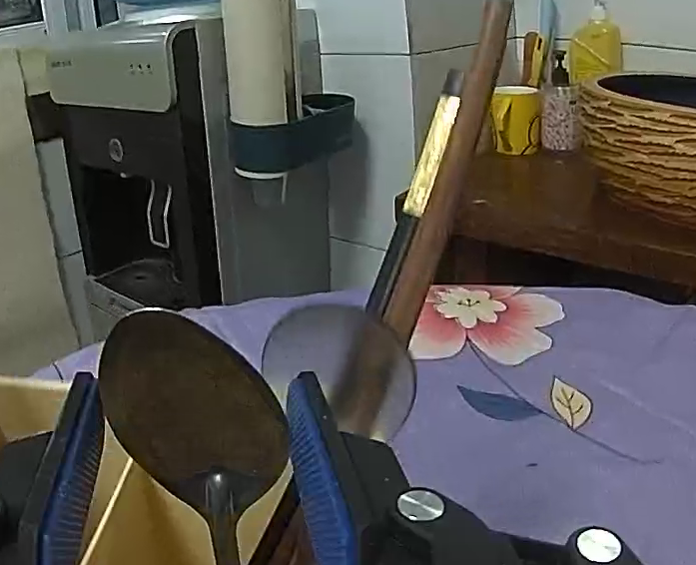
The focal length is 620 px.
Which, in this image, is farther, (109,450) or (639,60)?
(639,60)

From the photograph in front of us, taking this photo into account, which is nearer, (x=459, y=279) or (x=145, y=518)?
(x=145, y=518)

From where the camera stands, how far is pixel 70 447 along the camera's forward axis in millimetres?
89

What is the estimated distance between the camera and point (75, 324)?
1.022m

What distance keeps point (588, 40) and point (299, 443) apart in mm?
1024

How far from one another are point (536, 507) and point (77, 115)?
0.810m

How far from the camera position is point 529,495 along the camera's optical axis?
0.326 metres

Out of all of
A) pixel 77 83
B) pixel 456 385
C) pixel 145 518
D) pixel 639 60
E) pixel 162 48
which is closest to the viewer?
pixel 145 518

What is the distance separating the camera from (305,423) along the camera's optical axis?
10.7 cm

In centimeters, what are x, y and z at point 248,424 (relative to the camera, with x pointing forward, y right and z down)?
(12.7, -2.0, 3.0)

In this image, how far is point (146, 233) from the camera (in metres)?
0.916

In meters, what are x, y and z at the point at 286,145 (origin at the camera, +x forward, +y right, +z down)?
(0.738, -0.073, -0.168)

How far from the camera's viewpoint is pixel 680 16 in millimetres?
876

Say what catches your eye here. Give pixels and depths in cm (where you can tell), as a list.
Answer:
- purple flowered tablecloth (693, 483)
- dark spoon (194, 413): 12.5 cm

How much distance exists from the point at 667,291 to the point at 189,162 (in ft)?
1.977

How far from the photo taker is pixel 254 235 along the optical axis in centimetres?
85.6

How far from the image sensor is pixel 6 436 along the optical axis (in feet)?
0.564

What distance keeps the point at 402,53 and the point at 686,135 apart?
40.2 centimetres
